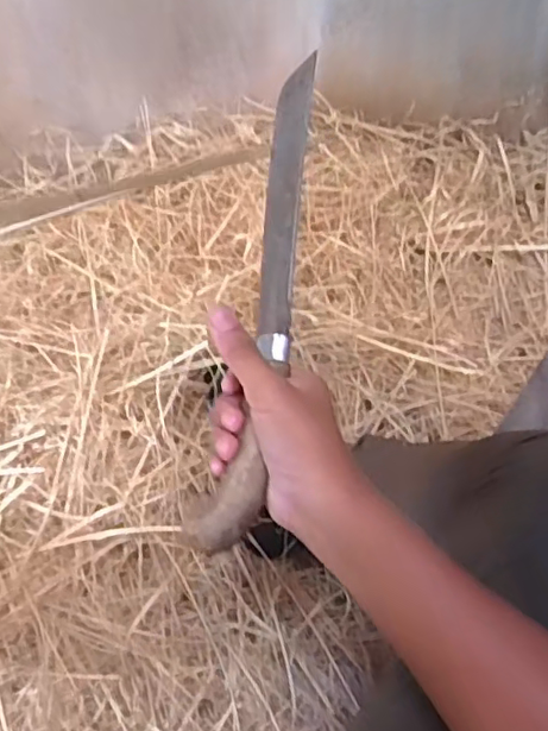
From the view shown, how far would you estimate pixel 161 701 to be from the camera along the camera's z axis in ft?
2.317

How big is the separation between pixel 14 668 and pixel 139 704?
14.0cm

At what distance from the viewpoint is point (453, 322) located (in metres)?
0.985

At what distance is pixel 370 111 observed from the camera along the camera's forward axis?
3.342ft

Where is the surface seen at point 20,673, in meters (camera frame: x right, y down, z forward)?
(-0.267, 0.325, 0.728)

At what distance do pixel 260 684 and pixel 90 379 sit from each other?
1.211 ft

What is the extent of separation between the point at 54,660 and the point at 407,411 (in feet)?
1.649

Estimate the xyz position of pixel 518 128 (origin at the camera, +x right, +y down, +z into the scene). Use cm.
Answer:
(38.7, -37.3, 111.2)

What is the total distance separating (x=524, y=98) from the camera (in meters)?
1.088

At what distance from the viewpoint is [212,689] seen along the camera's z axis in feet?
2.361

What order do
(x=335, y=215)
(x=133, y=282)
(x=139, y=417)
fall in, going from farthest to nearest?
(x=335, y=215), (x=133, y=282), (x=139, y=417)

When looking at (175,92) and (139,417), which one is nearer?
(139,417)

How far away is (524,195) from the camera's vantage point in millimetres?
1052

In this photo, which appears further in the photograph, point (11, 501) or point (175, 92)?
point (175, 92)

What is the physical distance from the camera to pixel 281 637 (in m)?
0.691

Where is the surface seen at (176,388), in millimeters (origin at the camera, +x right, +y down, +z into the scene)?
(-107, 25, 767)

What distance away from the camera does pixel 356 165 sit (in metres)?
0.970

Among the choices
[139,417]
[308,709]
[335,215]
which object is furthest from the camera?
[335,215]

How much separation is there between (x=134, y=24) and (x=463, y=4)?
0.427 meters

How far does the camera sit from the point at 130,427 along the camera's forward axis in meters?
0.776

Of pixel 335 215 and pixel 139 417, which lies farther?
pixel 335 215

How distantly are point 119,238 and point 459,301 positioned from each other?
0.477 metres

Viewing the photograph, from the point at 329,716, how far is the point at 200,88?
77.5 cm
